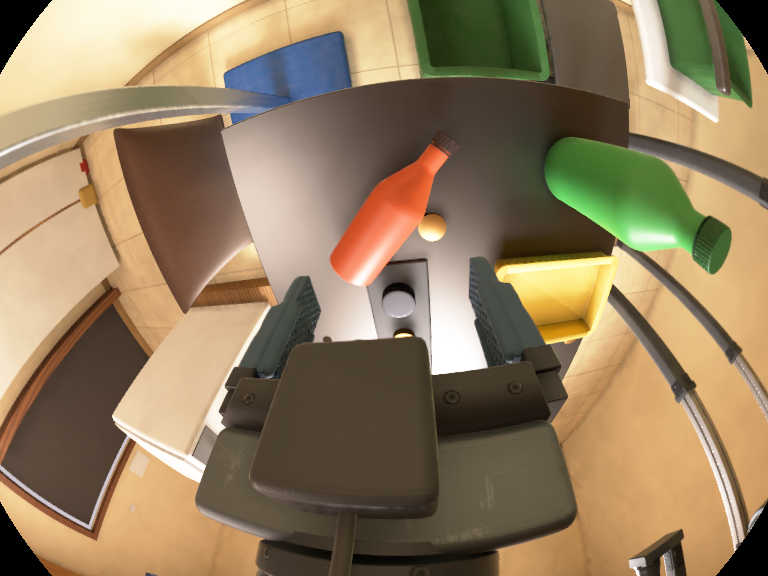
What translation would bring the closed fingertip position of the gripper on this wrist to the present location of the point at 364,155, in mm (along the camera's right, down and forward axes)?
(-29, -171, 156)

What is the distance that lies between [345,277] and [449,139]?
0.211 m

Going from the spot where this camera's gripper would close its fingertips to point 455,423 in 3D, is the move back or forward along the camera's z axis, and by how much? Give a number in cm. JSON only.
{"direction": "back", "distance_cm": 10.1}

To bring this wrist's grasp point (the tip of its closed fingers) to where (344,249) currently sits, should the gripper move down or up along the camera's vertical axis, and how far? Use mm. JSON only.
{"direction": "up", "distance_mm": 47}

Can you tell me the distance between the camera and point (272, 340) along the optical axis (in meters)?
0.109

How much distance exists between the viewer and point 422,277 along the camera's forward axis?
1.323ft

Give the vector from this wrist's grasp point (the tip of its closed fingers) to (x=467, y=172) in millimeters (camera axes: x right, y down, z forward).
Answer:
(107, -152, 159)

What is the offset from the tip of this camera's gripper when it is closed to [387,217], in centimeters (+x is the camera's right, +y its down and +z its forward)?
(0.0, -7.8, 13.3)

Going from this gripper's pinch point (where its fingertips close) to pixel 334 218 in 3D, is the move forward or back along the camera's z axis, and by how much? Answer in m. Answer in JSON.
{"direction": "forward", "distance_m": 0.208}

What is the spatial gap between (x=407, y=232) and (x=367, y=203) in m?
0.059

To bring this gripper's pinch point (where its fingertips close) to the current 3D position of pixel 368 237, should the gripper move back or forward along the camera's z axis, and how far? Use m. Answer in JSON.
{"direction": "forward", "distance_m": 0.149}

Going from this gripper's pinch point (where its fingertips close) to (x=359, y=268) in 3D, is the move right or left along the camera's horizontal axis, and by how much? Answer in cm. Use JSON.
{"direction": "left", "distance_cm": 3.4}

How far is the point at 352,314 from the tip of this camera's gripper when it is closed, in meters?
0.315

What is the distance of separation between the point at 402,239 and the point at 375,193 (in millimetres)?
65

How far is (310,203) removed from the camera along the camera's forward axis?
35.5cm

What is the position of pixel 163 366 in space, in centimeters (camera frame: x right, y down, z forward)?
(-112.5, 40.1, 98.0)

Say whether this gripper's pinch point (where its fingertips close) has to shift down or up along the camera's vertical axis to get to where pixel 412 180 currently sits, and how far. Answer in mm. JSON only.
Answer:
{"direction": "up", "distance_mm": 119}

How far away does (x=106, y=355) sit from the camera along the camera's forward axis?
146.4 cm

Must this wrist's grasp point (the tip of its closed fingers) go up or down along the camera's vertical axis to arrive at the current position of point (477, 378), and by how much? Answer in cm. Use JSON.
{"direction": "down", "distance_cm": 2.6}

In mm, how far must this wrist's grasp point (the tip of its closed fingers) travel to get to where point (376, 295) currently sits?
270
